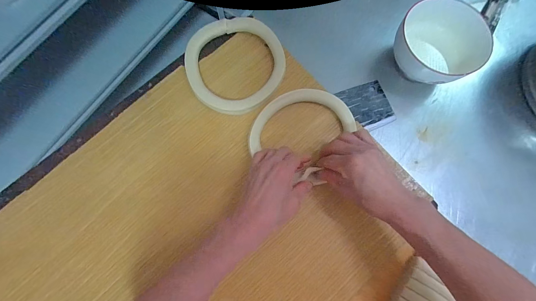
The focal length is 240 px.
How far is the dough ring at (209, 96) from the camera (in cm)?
39.2
